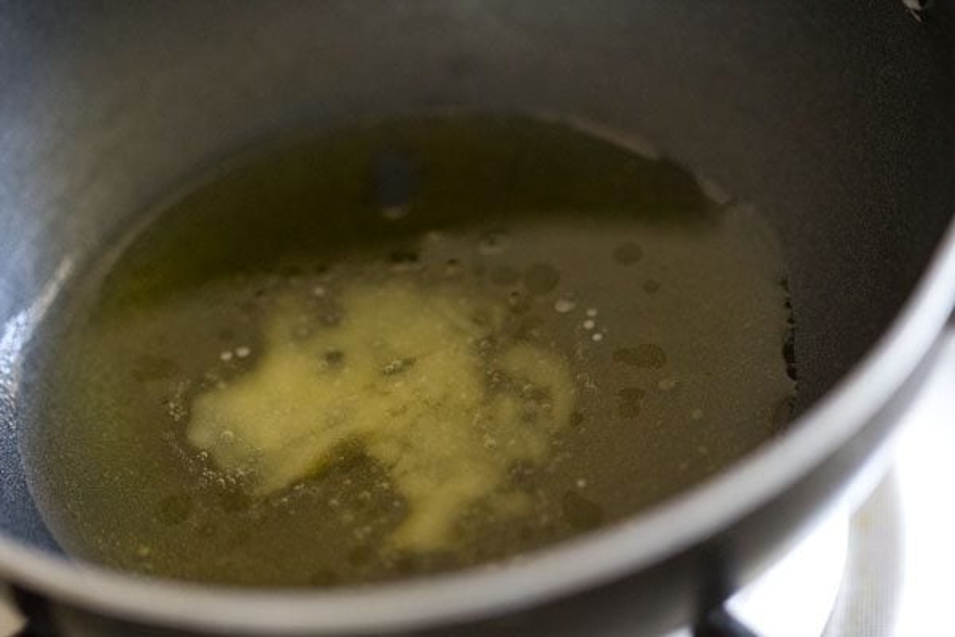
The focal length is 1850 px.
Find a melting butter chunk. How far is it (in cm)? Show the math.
Location: (392, 403)
Edge pixels: (191, 406), (573, 400)
Size in the image = sqrt((573 - 191)^2 + (406 - 400)^2) = 382 px
Real size ≈ 7.0 cm
Distance from the camera = focal length * real size / size in the image = 1850 * 7.0 / 382 = 33.9 cm
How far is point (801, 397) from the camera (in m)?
0.332
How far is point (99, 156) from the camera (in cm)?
37.8
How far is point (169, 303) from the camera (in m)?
0.364
